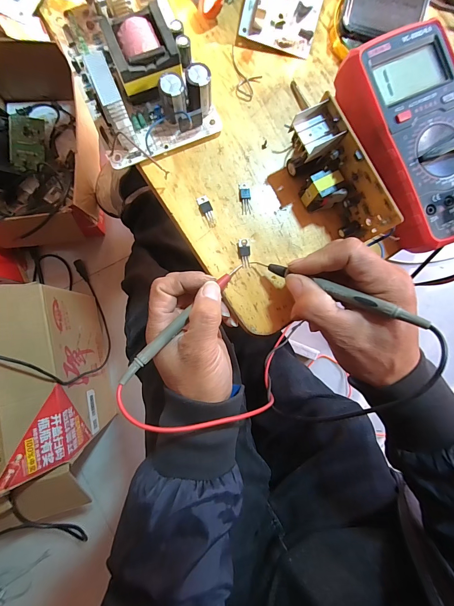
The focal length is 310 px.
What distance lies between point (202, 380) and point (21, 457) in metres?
0.41

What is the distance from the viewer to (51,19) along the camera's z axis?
0.953 ft

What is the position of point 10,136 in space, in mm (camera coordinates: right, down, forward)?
(-535, -412, 756)

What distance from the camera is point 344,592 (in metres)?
0.29

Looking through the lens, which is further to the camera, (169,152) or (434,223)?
(169,152)

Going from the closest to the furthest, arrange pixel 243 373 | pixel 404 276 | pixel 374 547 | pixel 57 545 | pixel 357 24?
pixel 404 276
pixel 357 24
pixel 374 547
pixel 243 373
pixel 57 545

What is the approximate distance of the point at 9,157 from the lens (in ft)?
2.52

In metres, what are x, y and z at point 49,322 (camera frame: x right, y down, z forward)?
(-0.314, 0.035, 0.542)

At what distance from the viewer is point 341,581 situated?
0.30m

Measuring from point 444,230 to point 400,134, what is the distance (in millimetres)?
89

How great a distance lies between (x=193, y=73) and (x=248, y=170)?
89 millimetres

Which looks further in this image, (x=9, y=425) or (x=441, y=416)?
(x=9, y=425)

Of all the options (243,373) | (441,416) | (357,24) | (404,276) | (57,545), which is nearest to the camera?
(404,276)

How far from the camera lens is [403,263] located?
897mm

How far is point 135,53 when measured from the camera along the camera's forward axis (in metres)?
0.25

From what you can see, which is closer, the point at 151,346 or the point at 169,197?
the point at 151,346

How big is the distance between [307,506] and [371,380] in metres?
0.24

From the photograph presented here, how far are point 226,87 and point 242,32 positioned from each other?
0.169ft

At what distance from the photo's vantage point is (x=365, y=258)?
220 mm

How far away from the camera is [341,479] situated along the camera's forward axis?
0.40 metres

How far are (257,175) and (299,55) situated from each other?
13.0 cm

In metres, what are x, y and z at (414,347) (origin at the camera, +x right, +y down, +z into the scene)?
(0.145, 0.034, 0.237)

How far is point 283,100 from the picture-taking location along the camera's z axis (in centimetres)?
30.1
